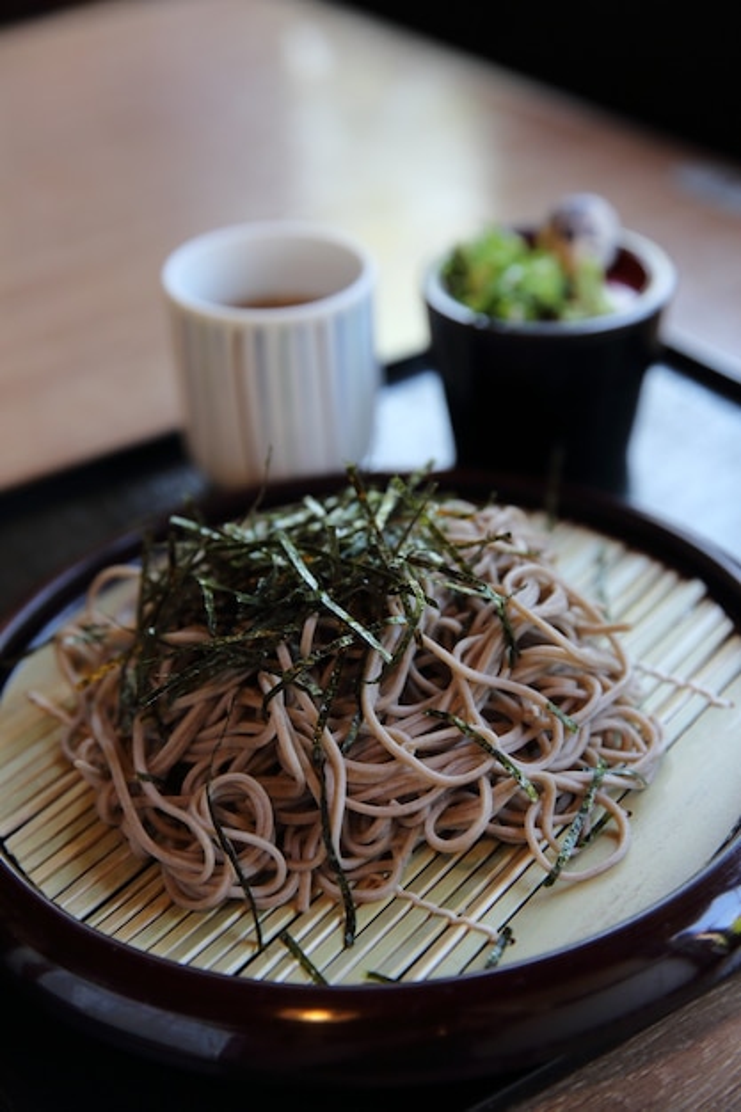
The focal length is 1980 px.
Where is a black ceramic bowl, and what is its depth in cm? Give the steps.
Pixel: (551, 375)
Opposite edges: (454, 427), (674, 288)
Span in the image = sqrt((674 - 454)^2 + (427 - 288)^2) = 260 px
Actual span: about 8.8 cm
Distance = focal length * actual span / span in the image = 1980 * 8.8 / 260 = 67.0 cm
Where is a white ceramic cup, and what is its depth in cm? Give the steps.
Pixel: (272, 349)
Opposite edges: (262, 224), (283, 476)
Span in the image = sqrt((283 - 262)^2 + (476 - 224)^2) = 253 px
Actual span: about 8.6 cm
Distance = focal length * actual span / span in the image = 1980 * 8.6 / 253 = 67.3 cm
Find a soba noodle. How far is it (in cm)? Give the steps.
Pixel: (350, 702)
Opposite edges: (63, 713), (633, 691)
Span in the image = sqrt((633 - 63)^2 + (713 - 691)^2) = 570 px
Actual span: about 15.6 cm
Distance = focal length * actual span / span in the image = 1980 * 15.6 / 570 = 54.2 cm
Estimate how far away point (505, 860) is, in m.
0.524
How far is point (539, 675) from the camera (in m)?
0.548
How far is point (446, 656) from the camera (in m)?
0.535
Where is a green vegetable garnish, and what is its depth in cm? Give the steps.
Pixel: (523, 279)
Opposite edges: (445, 263), (608, 297)
Span in the image = sqrt((608 - 445)^2 + (297 - 263)^2) = 167 px
Actual span: about 5.8 cm
Distance = focal length * actual span / span in the image = 1980 * 5.8 / 167 = 68.8 cm
